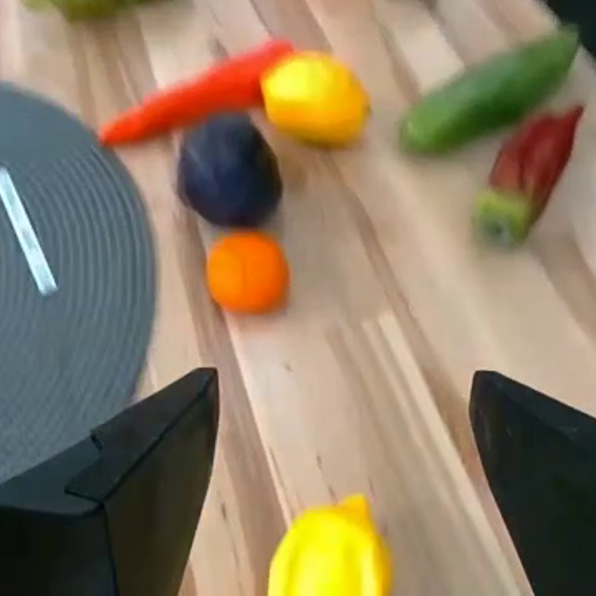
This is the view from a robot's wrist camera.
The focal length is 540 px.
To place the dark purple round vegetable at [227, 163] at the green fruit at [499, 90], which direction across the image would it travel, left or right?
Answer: right
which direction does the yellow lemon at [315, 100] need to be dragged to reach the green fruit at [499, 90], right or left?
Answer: right
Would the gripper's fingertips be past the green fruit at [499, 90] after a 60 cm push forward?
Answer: yep
